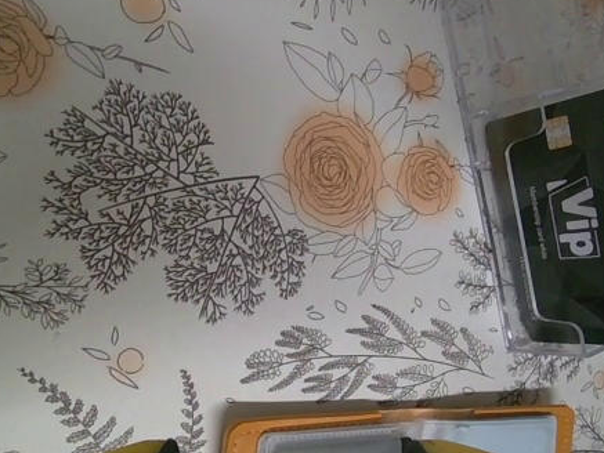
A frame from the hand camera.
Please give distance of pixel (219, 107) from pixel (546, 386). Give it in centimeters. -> 18.4 cm
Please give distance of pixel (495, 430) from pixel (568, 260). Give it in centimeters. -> 7.0 cm
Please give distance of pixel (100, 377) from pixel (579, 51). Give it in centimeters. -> 24.9 cm
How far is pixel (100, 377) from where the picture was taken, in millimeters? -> 144 mm
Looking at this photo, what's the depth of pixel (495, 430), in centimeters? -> 20.3 cm
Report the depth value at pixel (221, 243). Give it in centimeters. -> 16.5 cm
